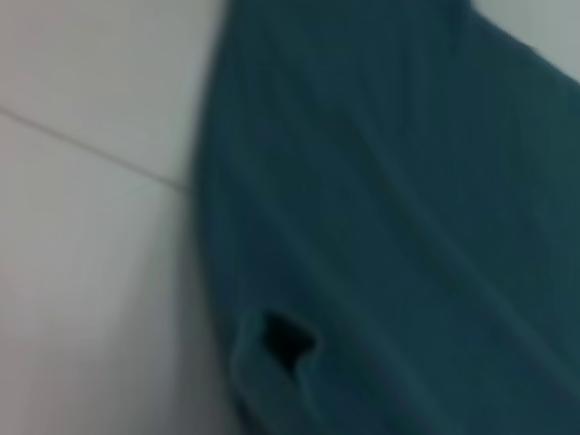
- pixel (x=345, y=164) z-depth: 44.9 cm
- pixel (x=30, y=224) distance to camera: 31.5 cm
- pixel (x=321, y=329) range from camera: 36.7 cm
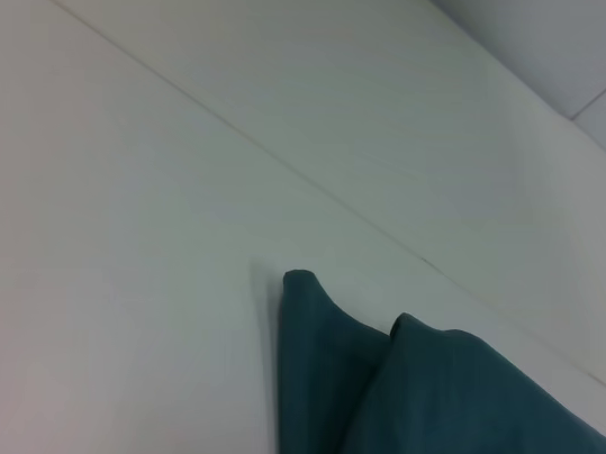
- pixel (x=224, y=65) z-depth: 36.7 cm
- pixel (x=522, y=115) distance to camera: 79.4 cm
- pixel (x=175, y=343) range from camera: 21.5 cm
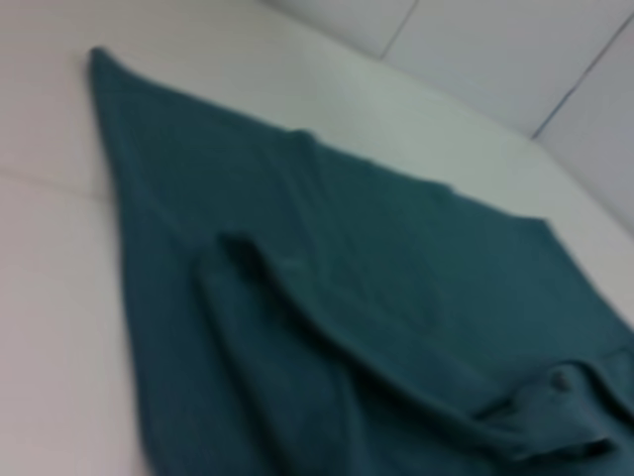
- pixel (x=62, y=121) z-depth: 35.2 cm
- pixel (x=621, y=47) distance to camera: 103.9 cm
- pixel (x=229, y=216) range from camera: 36.7 cm
